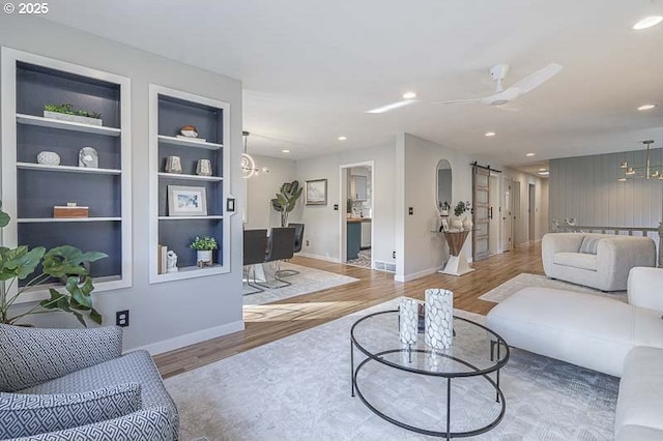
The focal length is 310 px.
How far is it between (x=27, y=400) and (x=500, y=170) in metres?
9.31

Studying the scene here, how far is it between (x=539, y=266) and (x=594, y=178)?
8.79 ft

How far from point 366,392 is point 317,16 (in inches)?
95.3

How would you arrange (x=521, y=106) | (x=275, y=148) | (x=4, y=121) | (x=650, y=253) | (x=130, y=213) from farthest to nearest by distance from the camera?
1. (x=275, y=148)
2. (x=650, y=253)
3. (x=521, y=106)
4. (x=130, y=213)
5. (x=4, y=121)

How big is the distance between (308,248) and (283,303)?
3735 millimetres

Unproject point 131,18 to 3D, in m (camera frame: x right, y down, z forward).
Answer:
(-1.31, -1.33, 2.06)

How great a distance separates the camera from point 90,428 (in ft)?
2.26

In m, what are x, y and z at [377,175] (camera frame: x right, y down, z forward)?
(0.90, -0.88, 6.12)

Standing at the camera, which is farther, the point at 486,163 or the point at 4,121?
the point at 486,163

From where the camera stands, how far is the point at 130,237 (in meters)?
2.41

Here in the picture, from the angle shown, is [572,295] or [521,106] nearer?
[572,295]

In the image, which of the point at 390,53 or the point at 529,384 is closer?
the point at 529,384

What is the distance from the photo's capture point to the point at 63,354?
139cm

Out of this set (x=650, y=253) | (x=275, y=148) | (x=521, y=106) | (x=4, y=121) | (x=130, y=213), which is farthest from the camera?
(x=275, y=148)

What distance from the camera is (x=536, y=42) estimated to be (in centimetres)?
231

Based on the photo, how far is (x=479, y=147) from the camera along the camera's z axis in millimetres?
6156

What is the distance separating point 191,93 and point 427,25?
1.98 m

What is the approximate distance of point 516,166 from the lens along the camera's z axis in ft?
29.0

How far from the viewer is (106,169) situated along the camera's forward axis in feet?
7.72

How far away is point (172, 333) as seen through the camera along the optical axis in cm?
264

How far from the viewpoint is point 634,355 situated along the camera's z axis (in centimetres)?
159

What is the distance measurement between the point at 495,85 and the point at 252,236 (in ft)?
11.0

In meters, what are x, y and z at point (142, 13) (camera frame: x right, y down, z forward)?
(-1.21, -1.33, 2.02)
